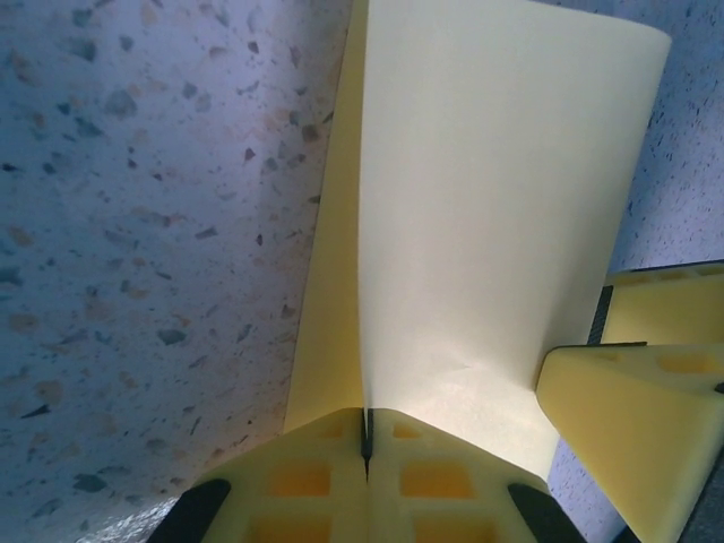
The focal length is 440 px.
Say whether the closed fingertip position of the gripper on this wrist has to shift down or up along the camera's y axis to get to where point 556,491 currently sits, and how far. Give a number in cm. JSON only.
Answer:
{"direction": "down", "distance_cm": 8.1}

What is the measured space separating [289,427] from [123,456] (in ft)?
0.105

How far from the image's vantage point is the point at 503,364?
0.427 feet

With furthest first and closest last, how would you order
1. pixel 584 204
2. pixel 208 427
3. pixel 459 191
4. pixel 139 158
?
pixel 584 204
pixel 459 191
pixel 208 427
pixel 139 158

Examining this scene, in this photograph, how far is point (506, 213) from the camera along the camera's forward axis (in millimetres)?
111

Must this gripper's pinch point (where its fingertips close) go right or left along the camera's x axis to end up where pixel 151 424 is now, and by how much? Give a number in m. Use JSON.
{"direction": "left", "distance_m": 0.037}

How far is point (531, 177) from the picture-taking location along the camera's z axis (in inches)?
4.40

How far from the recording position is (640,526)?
0.284ft

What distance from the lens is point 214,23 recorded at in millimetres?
61

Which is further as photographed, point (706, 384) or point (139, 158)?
point (706, 384)

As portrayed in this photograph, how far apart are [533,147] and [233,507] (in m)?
0.100

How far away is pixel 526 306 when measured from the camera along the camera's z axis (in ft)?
0.416

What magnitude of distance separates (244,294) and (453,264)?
52 mm

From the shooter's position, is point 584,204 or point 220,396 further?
point 584,204

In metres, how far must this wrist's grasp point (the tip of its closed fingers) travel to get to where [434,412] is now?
0.032

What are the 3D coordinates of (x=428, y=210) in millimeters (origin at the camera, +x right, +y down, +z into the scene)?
(15, -13, 97)

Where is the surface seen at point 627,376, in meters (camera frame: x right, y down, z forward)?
(0.056, 0.022, 0.092)

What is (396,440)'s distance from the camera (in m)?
0.075

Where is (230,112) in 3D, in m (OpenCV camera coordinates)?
(-0.020, -0.024, 0.066)

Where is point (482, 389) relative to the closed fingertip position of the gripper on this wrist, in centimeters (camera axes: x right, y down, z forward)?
(3.4, 0.1, 3.6)

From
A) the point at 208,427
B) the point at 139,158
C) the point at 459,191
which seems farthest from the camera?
the point at 459,191

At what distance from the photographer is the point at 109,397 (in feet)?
0.221

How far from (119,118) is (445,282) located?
0.075 m

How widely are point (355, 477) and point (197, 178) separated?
0.050m

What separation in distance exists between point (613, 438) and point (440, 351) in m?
0.042

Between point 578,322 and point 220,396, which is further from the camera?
point 578,322

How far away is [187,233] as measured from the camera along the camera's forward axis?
0.221 feet
